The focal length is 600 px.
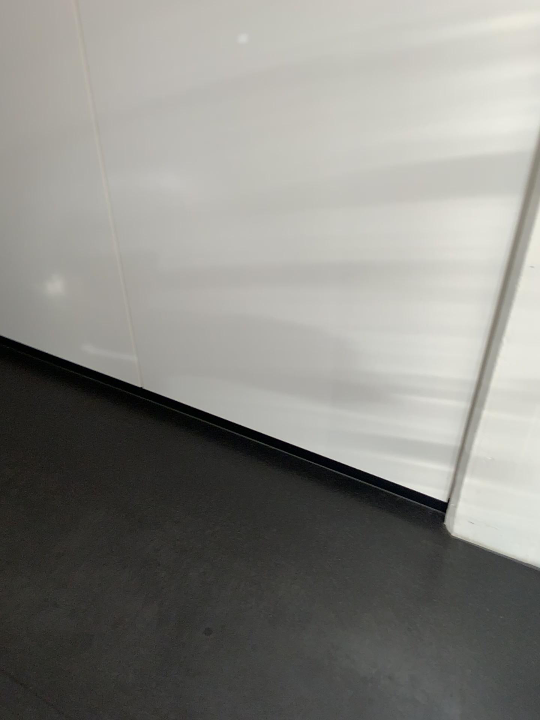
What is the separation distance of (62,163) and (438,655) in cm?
168

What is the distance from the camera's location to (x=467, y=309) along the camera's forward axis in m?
1.38

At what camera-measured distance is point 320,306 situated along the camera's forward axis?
5.19 feet

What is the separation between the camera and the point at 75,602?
61.4 inches

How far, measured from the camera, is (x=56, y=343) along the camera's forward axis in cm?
229

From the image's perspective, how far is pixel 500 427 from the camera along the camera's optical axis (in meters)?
1.45

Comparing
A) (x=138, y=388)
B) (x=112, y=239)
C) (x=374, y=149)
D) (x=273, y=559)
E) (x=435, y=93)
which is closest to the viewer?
(x=435, y=93)

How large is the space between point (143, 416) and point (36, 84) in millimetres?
1109

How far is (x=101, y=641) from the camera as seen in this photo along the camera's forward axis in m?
1.47

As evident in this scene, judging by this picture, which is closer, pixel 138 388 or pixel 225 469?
pixel 225 469

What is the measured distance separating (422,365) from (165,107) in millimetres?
913

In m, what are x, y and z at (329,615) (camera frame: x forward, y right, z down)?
(1.52, 0.15, 0.66)

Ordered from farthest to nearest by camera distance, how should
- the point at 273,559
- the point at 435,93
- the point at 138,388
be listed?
the point at 138,388, the point at 273,559, the point at 435,93

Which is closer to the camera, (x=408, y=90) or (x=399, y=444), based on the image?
(x=408, y=90)

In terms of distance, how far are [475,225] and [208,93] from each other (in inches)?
27.1

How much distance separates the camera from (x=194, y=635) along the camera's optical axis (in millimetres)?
1484

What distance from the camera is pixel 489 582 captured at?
1.60m

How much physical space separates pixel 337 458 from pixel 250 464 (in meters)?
0.29

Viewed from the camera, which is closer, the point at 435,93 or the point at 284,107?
the point at 435,93

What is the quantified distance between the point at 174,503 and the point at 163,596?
0.31 meters

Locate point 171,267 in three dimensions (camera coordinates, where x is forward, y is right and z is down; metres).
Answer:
(1.77, -0.29, -0.27)

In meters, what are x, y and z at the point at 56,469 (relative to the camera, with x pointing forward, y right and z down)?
(1.93, -0.70, 0.36)

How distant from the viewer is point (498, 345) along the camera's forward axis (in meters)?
1.35
